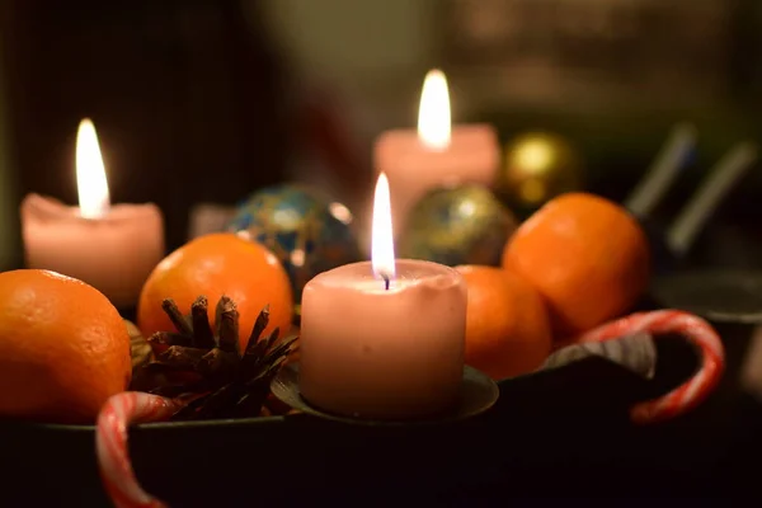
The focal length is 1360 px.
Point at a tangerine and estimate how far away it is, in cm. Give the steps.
Location: (216, 281)
Opposite edges: (144, 286), (288, 282)
Apparent size = √((288 - 144)² + (286 - 282)²) = 144 px
Real size ≈ 6.0 cm
Depth = focal length · real size / apparent size = 1360 · 6.0 / 144 = 56.7 cm
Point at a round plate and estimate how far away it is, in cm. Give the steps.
Location: (466, 409)
Opposite edges: (273, 394), (497, 399)
Apparent size = √((497 - 273)² + (399 - 394)²) = 224 px
Real size ≈ 8.2 cm
Depth = focal length · real size / apparent size = 1360 · 8.2 / 224 = 49.8 cm
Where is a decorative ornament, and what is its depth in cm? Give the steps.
Location: (213, 362)
Opposite edges: (139, 367), (280, 366)
Apparent size = √((280 - 139)² + (367 - 366)²) = 141 px
Real size ≈ 5.3 cm
Depth = focal length · real size / apparent size = 1360 · 5.3 / 141 = 51.1 cm
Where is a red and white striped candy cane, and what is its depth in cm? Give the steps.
Location: (690, 334)
Opposite edges: (630, 315), (706, 395)
Apparent size = √((706 - 630)² + (395 - 315)²) = 110 px
Real size ≈ 4.5 cm
Depth = focal length · real size / apparent size = 1360 · 4.5 / 110 = 55.6 cm
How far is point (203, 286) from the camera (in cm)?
55.1
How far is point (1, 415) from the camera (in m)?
0.481
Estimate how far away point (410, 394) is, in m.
0.482
